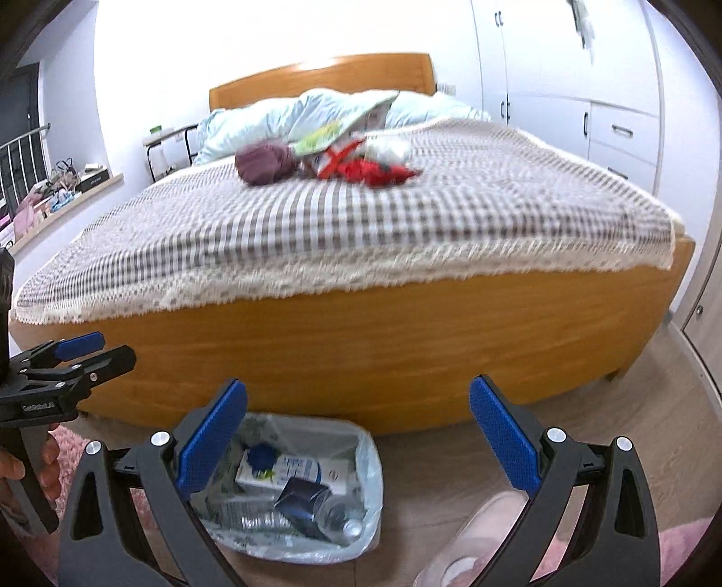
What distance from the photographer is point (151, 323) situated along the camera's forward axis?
26.6cm

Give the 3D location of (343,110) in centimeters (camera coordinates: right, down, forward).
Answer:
(-6.2, -72.9, 89.9)

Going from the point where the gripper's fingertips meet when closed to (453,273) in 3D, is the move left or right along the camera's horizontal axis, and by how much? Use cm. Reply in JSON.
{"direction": "right", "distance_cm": 8.3}

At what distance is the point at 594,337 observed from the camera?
1.087ft

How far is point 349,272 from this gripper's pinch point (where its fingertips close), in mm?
125

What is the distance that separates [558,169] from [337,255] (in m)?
0.46

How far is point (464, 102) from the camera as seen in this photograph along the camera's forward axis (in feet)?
5.76

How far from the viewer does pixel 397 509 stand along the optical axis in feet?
1.28

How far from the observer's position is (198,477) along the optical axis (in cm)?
6.3

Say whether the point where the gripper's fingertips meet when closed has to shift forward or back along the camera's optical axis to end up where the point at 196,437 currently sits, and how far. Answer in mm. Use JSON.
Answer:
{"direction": "back", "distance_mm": 61}

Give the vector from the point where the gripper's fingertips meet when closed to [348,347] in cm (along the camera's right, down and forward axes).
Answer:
(-1.3, 1.5, 16.7)

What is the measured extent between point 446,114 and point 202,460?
113.8 cm

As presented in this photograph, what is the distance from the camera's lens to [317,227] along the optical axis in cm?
23.3

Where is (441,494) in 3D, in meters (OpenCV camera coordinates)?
(0.152, 0.358, 0.402)

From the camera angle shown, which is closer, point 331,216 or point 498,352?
point 331,216

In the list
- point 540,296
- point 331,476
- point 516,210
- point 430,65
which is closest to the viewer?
point 516,210

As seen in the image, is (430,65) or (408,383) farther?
(430,65)

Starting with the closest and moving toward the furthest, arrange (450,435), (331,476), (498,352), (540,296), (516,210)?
(516,210)
(540,296)
(498,352)
(331,476)
(450,435)

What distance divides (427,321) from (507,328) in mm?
107

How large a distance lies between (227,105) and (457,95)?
1869mm

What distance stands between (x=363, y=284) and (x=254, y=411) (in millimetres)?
283

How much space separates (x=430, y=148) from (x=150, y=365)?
25.25 inches

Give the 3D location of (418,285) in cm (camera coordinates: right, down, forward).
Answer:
(5.3, -1.3, 24.9)

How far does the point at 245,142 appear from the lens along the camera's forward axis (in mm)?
1140

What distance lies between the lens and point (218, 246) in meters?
0.24

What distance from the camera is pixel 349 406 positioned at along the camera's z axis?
1.233ft

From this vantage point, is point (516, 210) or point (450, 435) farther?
point (450, 435)
